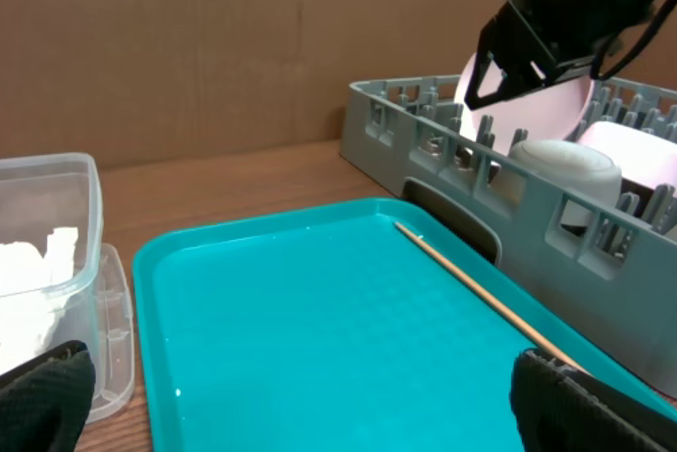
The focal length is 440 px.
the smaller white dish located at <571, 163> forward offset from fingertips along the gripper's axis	0.319 meters.
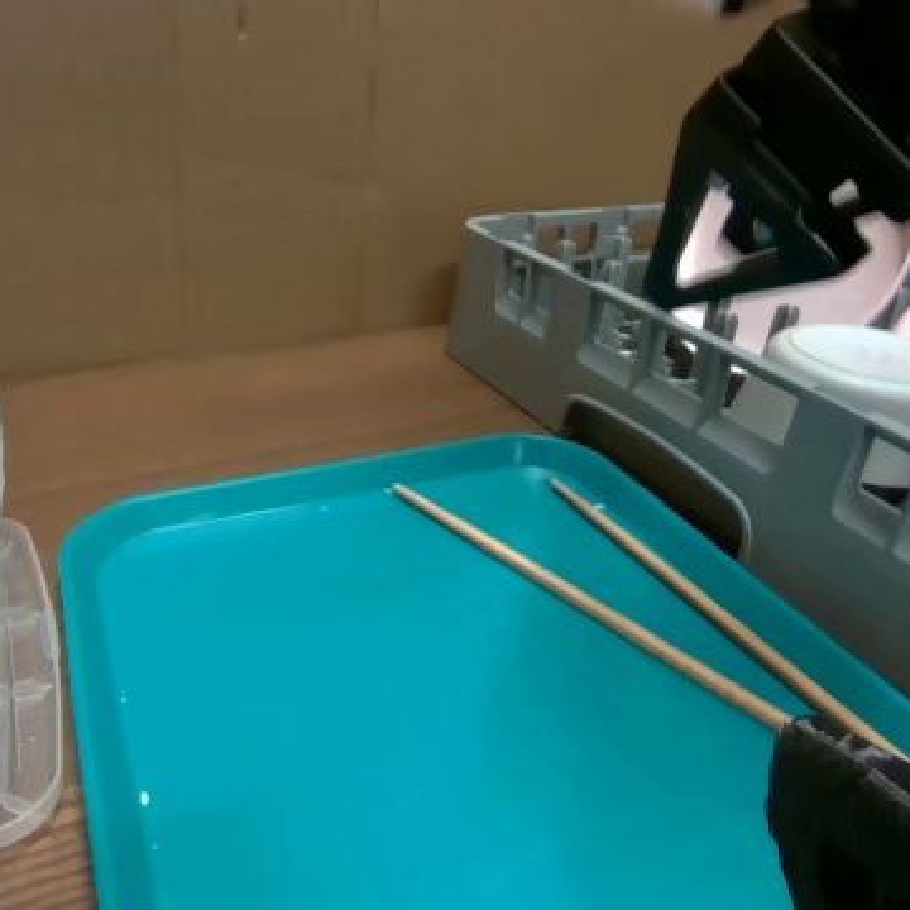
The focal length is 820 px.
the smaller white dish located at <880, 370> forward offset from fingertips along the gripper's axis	0.318 meters.
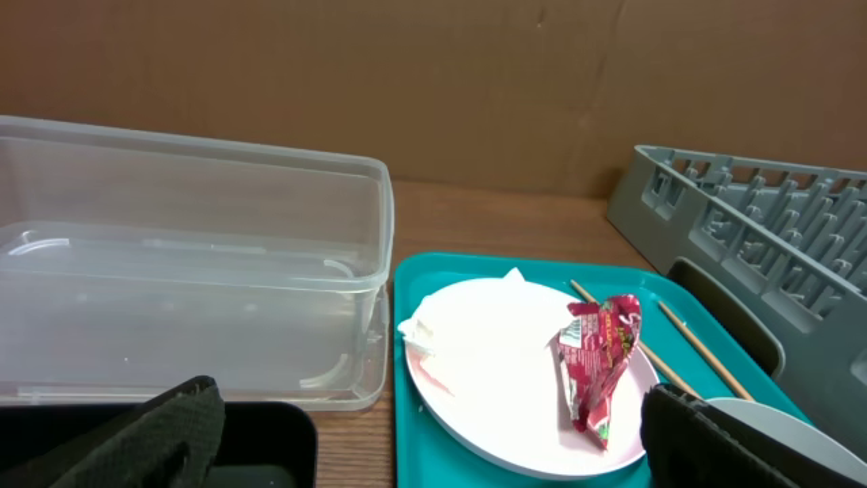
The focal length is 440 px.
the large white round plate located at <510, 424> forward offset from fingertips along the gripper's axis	0.135 meters.
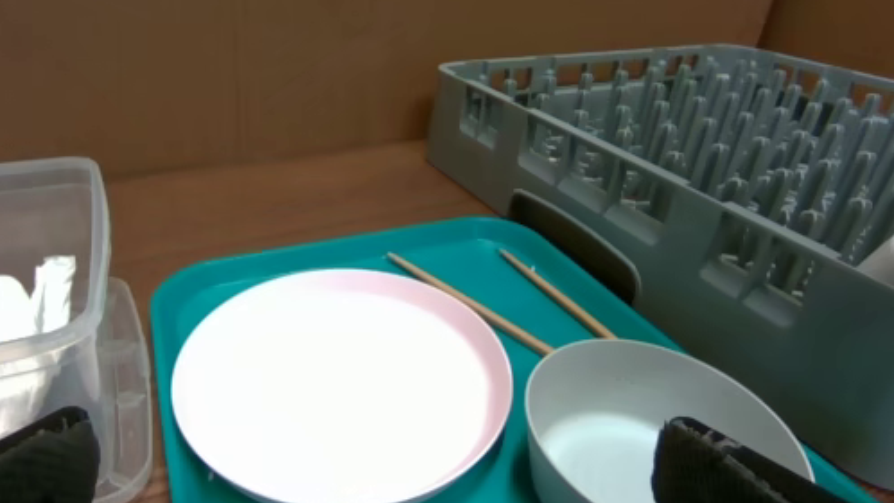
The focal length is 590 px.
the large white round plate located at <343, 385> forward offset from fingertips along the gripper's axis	0.193 meters.
